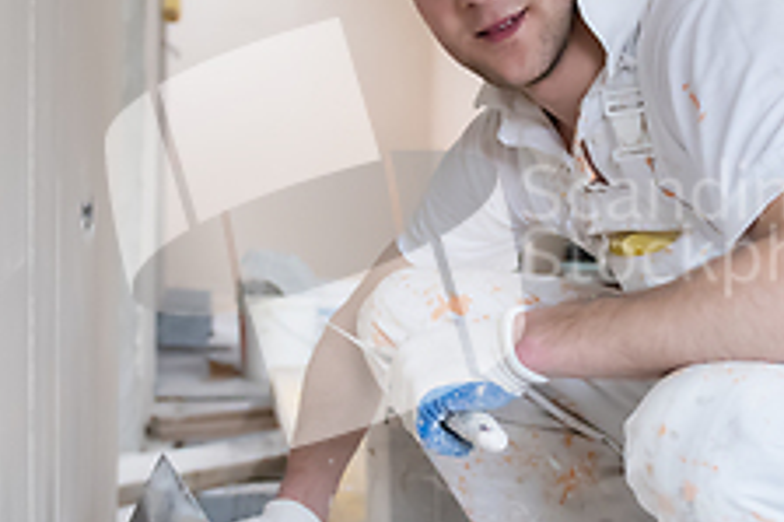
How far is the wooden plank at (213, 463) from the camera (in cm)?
218.0
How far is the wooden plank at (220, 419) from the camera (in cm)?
247.0
